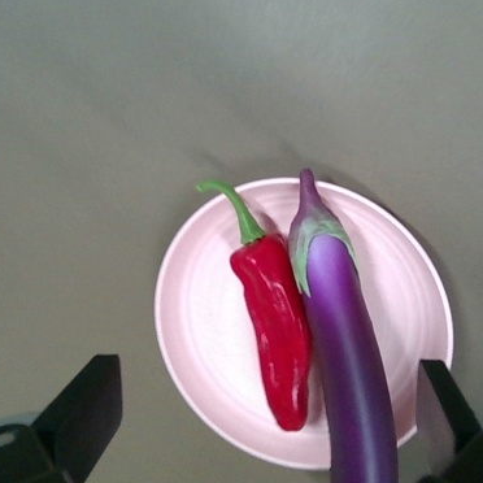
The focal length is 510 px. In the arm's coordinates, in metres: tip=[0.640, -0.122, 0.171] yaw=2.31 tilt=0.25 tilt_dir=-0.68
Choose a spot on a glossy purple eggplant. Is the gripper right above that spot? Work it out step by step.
Glossy purple eggplant: at (347, 361)
Spot straight below the gripper: (337, 278)
Error right in the image: about 0.006 m
Error up in the image: about -0.048 m
Image right, in the arm's axes = (cos(yaw), sin(yaw)) = (cos(2.31), sin(2.31)) = (-0.674, 0.739)
Image up, in the arm's axes = (-sin(yaw), cos(yaw)) = (-0.739, -0.674)
Move = error right * image right + error up * image up = 0.006 * (-0.674, 0.739) + (-0.048) * (-0.739, -0.674) = (0.031, 0.037) m
New position = tip + move = (0.640, -0.122) + (0.031, 0.037) = (0.671, -0.085) m
Length of the move = sqrt(0.031^2 + 0.037^2) = 0.048 m
Lined up (within 0.02 m)? 0.048 >= 0.02, so no
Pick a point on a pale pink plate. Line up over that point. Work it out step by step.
Pale pink plate: at (200, 335)
Spot straight below the gripper: (337, 278)
Error right in the image: about -0.108 m
Error up in the image: about -0.061 m
Image right, in the arm's axes = (cos(yaw), sin(yaw)) = (cos(2.31), sin(2.31)) = (-0.674, 0.739)
Image up, in the arm's axes = (-sin(yaw), cos(yaw)) = (-0.739, -0.674)
Move = error right * image right + error up * image up = -0.108 * (-0.674, 0.739) + (-0.061) * (-0.739, -0.674) = (0.118, -0.039) m
New position = tip + move = (0.640, -0.122) + (0.118, -0.039) = (0.758, -0.161) m
Length of the move = sqrt(0.118^2 + (-0.039)^2) = 0.124 m
Lined up already (within 0.02 m)? 0.124 >= 0.02, so no
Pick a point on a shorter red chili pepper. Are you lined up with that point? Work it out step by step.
Shorter red chili pepper: at (275, 327)
Spot straight below the gripper: (337, 278)
Error right in the image: about -0.042 m
Error up in the image: about -0.039 m
Image right, in the arm's axes = (cos(yaw), sin(yaw)) = (cos(2.31), sin(2.31)) = (-0.674, 0.739)
Image up, in the arm's axes = (-sin(yaw), cos(yaw)) = (-0.739, -0.674)
Move = error right * image right + error up * image up = -0.042 * (-0.674, 0.739) + (-0.039) * (-0.739, -0.674) = (0.057, -0.005) m
New position = tip + move = (0.640, -0.122) + (0.057, -0.005) = (0.697, -0.127) m
Length of the move = sqrt(0.057^2 + (-0.005)^2) = 0.057 m
Lined up (within 0.02 m)? 0.057 >= 0.02, so no
